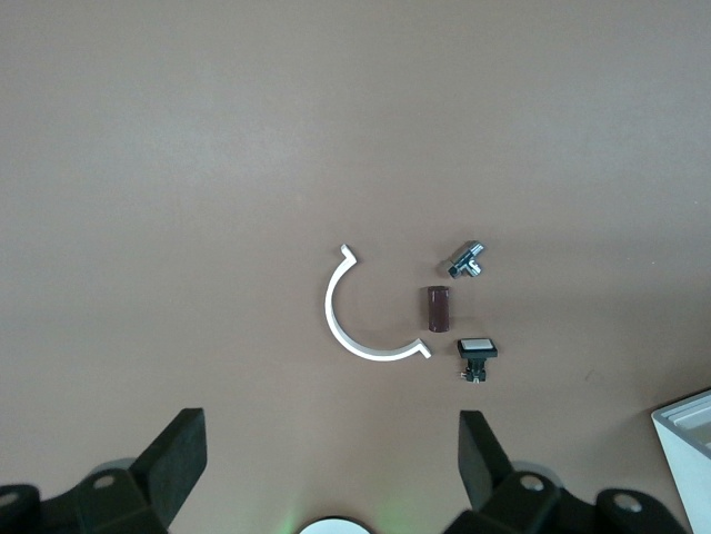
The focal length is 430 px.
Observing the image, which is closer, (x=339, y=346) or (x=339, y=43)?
(x=339, y=43)

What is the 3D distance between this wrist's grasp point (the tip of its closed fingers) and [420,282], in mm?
465

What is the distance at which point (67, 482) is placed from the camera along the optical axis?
69.2 centimetres

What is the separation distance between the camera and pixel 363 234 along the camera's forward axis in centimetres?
60.5

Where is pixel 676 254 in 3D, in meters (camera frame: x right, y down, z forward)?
(0.447, -0.025, 0.602)

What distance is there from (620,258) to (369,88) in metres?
0.422

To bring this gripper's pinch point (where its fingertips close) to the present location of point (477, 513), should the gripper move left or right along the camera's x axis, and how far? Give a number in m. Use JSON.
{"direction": "right", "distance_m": 0.035}

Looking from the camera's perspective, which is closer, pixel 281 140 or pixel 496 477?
pixel 496 477

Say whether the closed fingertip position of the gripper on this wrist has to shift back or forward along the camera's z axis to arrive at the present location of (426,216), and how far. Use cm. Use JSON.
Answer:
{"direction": "forward", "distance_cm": 43.4}

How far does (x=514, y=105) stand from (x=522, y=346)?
0.339 metres

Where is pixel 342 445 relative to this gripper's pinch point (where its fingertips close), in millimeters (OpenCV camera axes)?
(-15, 208, 506)

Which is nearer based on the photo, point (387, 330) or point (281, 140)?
point (281, 140)

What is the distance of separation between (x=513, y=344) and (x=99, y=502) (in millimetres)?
607

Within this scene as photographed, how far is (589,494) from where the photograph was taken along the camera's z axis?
678 millimetres

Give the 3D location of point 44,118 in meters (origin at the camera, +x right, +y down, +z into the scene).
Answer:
(-0.429, -0.209, 0.582)

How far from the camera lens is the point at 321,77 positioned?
1.855 ft

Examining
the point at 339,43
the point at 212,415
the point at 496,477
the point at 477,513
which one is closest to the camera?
the point at 477,513

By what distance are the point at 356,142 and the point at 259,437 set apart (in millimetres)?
467

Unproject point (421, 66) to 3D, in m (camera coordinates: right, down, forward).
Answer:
(0.082, -0.269, 0.560)

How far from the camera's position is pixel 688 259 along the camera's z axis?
603 mm

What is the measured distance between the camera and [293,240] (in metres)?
0.609

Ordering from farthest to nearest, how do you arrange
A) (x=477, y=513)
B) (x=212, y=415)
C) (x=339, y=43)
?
1. (x=212, y=415)
2. (x=339, y=43)
3. (x=477, y=513)

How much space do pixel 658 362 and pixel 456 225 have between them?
36.9 centimetres

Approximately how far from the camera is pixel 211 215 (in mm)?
604

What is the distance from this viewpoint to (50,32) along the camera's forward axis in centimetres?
56.2

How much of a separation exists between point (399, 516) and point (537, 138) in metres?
0.612

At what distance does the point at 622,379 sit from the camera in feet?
2.100
